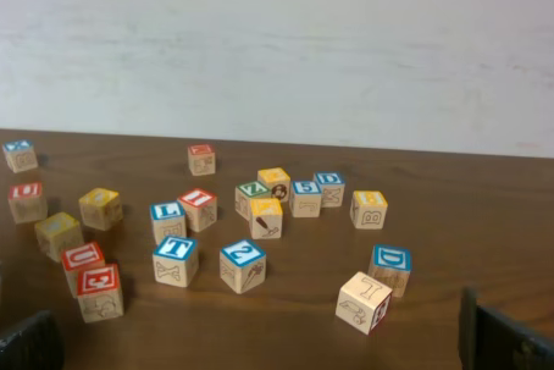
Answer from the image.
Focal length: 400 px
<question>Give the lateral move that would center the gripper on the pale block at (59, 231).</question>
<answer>0.180 m to the left</answer>
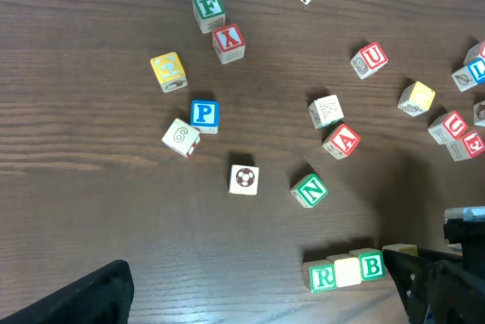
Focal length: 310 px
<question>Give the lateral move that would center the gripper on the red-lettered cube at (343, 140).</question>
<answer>0.079 m to the right</answer>
